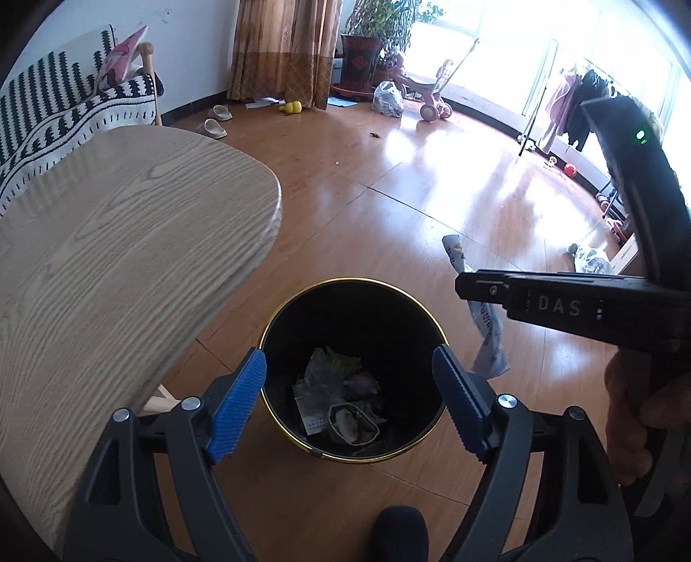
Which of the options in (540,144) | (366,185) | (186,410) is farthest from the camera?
(540,144)

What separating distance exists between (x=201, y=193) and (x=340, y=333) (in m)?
0.355

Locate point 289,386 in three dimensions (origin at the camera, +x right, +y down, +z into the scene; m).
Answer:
(-0.098, 0.183, 0.427)

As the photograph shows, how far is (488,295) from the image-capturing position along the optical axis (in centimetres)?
14.2

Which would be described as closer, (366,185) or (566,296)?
(566,296)

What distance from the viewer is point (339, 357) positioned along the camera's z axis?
49.6cm

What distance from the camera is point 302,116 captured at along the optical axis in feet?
4.757

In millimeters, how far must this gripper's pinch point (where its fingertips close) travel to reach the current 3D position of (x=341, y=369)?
379

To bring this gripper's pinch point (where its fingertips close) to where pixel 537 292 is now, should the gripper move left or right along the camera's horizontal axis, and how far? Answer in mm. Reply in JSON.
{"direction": "right", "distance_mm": 76}

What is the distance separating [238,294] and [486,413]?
647 millimetres

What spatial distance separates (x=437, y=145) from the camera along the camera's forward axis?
4.751 feet

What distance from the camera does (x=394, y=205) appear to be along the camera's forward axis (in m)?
0.939

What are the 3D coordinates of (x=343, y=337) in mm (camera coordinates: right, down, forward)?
(-5, 104, 478)

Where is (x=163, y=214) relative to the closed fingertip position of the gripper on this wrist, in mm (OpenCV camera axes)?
(-129, -81, 21)

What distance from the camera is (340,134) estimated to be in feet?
4.303

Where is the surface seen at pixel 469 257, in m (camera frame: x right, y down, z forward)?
(0.418, -0.080, 0.831)

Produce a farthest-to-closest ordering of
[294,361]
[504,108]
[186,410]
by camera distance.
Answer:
[504,108] > [294,361] > [186,410]

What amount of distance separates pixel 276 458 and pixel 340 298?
1.106ft

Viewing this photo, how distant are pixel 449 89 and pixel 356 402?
10.202 feet

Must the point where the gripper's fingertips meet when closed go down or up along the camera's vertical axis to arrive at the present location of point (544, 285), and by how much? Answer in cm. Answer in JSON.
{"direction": "up", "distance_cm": 3.3}

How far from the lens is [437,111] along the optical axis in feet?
5.705

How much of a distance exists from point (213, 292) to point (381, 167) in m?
1.146

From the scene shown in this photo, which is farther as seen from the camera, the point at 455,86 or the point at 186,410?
the point at 455,86

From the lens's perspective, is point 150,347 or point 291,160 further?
point 291,160

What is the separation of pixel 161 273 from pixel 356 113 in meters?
1.912

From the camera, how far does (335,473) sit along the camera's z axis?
0.410 m

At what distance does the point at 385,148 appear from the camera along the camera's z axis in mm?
1270
